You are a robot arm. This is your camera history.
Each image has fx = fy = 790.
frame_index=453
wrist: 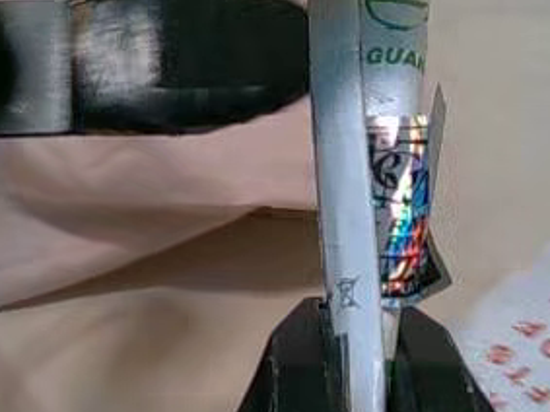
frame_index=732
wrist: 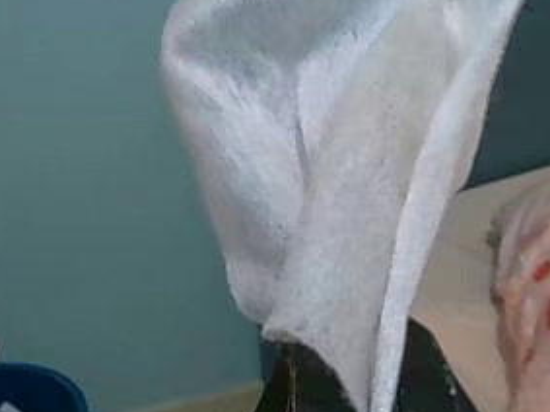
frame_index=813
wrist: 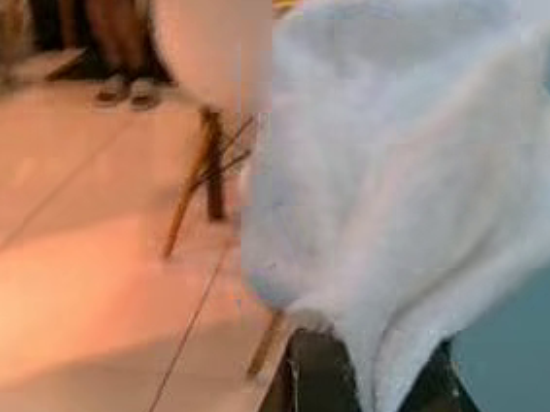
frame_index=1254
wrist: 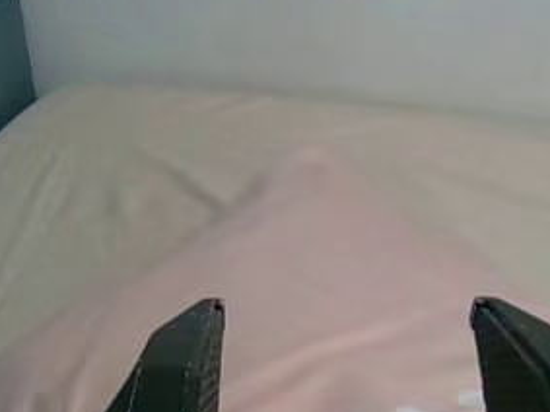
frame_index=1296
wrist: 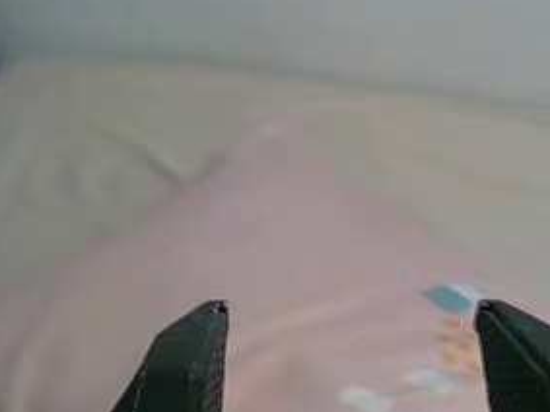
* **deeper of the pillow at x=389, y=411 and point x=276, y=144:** Point x=276, y=144.
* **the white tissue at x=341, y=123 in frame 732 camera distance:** 0.102m.
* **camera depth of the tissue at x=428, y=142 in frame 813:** 0.102m.
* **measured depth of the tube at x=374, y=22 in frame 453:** 0.107m.
